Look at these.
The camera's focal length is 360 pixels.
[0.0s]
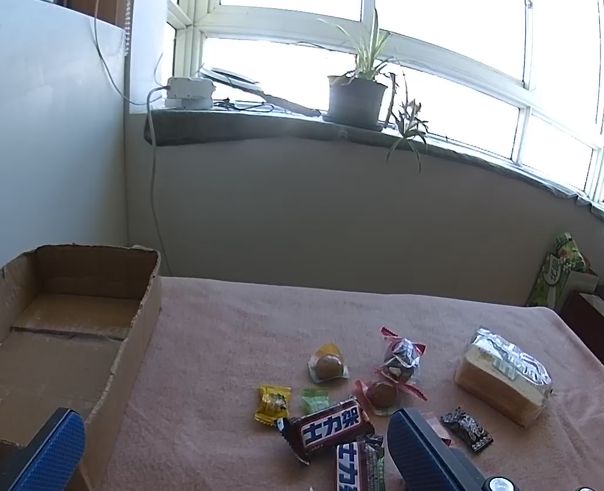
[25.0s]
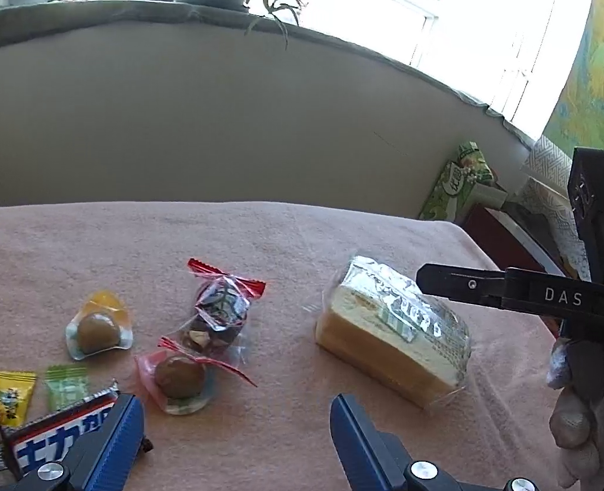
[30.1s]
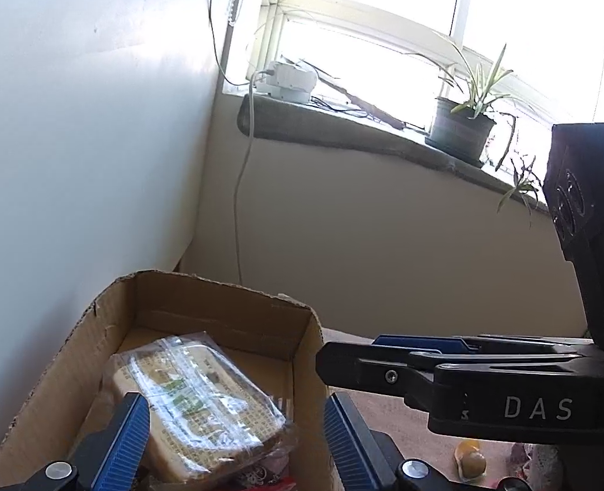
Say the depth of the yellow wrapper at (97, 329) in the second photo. Roughly 16.9 centimeters.
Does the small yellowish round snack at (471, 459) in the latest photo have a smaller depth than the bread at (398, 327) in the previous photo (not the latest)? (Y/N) N.
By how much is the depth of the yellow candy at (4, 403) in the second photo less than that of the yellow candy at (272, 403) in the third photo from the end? 14.2 centimeters.
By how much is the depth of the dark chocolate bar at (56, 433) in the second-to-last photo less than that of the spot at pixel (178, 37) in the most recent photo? 25.5 centimeters.
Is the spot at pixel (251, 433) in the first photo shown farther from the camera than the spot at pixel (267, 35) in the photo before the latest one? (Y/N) N.
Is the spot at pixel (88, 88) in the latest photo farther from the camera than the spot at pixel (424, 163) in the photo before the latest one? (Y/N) N.
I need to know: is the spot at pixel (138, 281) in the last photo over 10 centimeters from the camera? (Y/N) Y.
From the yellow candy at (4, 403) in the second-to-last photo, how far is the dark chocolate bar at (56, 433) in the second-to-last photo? Roughly 3.9 centimeters.
